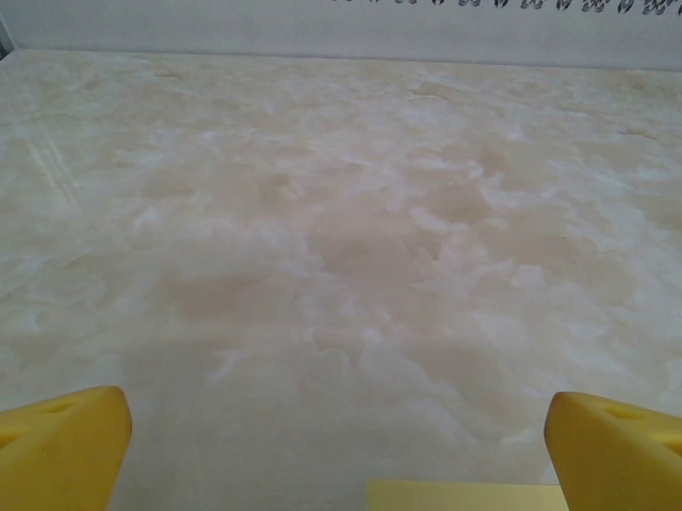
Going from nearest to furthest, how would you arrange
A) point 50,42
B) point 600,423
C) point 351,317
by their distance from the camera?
point 600,423, point 351,317, point 50,42

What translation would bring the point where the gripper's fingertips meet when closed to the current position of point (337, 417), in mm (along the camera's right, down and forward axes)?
(0, 26, 66)

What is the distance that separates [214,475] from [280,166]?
0.181m

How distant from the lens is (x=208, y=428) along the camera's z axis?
6.10 inches

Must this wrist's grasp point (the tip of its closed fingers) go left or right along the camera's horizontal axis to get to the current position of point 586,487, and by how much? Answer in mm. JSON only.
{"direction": "right", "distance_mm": 49}

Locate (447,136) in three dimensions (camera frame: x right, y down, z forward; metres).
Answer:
(0.080, -0.087, 0.298)

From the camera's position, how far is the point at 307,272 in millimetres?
208

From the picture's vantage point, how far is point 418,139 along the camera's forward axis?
11.57 inches

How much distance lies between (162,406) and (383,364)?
0.089 m

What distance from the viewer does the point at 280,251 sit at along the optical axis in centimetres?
21.6

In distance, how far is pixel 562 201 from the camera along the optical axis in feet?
0.834

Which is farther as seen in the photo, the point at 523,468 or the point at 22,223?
the point at 22,223

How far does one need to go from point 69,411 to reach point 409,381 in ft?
0.409

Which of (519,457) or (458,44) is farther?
(458,44)

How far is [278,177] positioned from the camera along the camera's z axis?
0.259m

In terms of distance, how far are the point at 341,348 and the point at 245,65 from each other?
288 mm

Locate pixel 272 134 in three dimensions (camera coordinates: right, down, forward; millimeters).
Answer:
(-43, -86, 291)

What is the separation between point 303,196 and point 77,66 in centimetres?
25.7

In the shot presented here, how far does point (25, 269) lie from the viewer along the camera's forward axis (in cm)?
20.1

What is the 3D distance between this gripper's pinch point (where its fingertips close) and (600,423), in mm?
52

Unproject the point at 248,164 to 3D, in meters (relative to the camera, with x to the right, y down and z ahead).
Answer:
(-0.054, -0.060, 0.266)

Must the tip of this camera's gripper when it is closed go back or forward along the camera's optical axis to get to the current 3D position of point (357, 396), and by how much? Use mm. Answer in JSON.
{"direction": "forward", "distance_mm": 72}

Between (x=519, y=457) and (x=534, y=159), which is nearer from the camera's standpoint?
(x=519, y=457)

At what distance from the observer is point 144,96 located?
320 millimetres

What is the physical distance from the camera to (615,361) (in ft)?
0.594

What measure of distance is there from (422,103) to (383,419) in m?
0.256

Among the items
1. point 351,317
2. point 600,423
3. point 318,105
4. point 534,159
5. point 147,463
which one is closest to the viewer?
point 600,423
